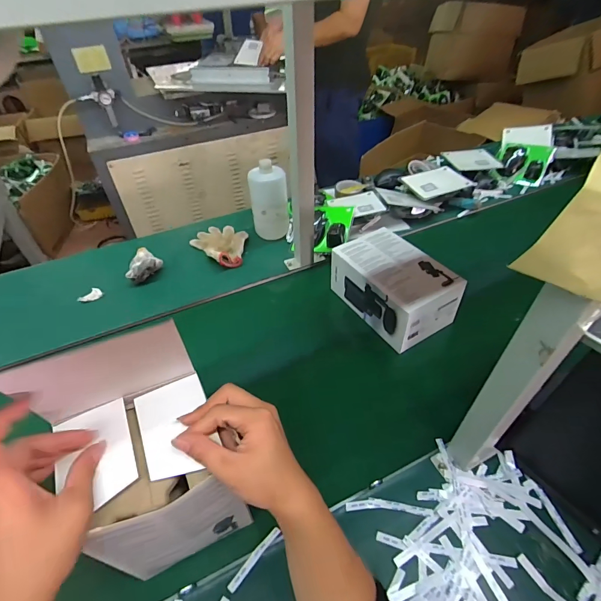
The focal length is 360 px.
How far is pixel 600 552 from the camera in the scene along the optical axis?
1.541ft

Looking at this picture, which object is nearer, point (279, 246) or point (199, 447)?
point (199, 447)

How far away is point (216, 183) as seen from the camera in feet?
6.590

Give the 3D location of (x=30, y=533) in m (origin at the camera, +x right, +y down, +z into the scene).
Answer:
(-0.195, 0.168, 0.260)

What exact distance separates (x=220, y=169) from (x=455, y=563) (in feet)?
6.340

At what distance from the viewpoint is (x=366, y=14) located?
4.559 feet

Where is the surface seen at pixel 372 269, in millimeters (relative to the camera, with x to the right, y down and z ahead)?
(144, -61, 713)

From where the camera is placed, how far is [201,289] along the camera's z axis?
0.879 metres

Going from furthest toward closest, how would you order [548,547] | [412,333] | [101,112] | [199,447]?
1. [101,112]
2. [412,333]
3. [548,547]
4. [199,447]

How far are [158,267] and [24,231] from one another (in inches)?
61.74

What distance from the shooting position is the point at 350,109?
162.0cm

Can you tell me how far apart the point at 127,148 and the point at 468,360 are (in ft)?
5.747

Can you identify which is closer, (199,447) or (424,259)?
(199,447)

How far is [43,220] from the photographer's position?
7.361ft

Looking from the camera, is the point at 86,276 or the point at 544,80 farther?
the point at 544,80

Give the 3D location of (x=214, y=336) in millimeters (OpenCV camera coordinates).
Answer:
(-197, 82, 821)

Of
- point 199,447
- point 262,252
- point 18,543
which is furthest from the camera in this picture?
point 262,252

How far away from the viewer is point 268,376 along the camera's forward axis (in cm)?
71.0

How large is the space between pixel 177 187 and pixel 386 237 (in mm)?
1403

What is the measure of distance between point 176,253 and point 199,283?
0.134m

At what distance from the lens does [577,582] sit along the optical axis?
442mm

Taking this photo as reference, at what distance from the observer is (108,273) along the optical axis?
2.872 ft

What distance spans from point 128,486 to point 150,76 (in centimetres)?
201.6
